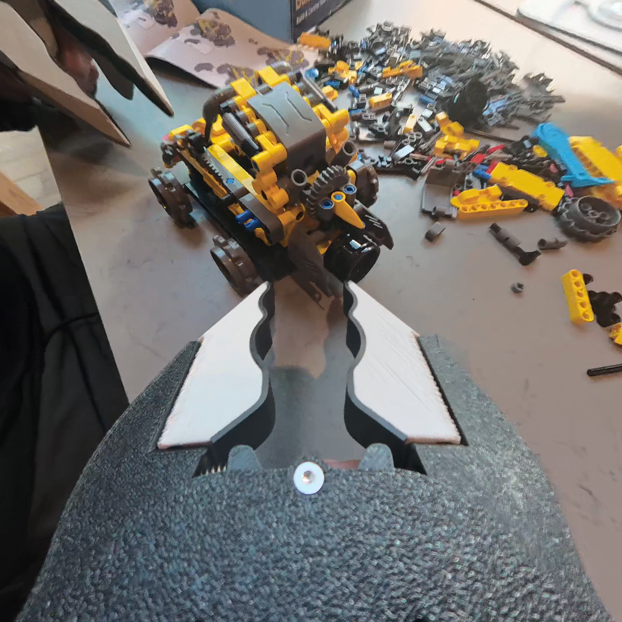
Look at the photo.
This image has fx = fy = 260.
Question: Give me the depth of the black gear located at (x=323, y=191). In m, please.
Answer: 0.128 meters

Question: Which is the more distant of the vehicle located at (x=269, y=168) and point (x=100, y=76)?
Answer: Point (x=100, y=76)

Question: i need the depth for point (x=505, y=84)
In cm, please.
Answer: 26.8 centimeters

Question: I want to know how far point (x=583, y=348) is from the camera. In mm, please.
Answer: 169 millimeters

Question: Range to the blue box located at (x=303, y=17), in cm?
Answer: 31.2 centimeters

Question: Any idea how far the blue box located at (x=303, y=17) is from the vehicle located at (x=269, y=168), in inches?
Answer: 13.4 inches

